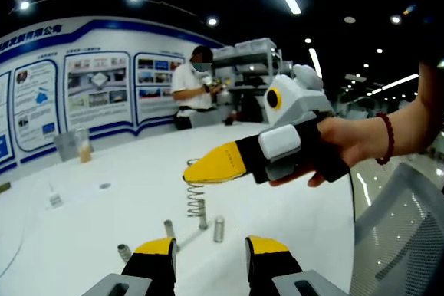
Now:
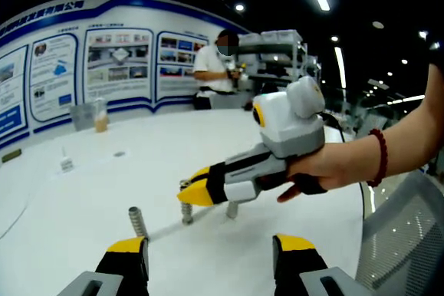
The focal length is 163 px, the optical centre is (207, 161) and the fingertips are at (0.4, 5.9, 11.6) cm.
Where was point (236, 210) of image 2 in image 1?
[222, 233]
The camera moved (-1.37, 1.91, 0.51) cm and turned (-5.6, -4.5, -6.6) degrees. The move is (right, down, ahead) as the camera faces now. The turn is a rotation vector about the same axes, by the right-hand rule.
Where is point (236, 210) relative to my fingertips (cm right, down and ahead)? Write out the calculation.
Match in image 1: (222, 233)
Lens distortion: small
With the camera's turn undone = (222, 233) rotated by (5.6, 4.5, 6.6) degrees = (227, 217)
Shift in x = 227 - 236 = -9 px, too small to triangulate
Estimated depth: about 24.4 cm
Right of the camera: about 4.6 cm
Down from the camera: about 7.6 cm
Offset = (right, down, depth) - fingertips = (4.6, 7.6, 24.4) - (0.4, 5.9, 11.6) = (4.2, 1.7, 12.8) cm
Between the fingers? no
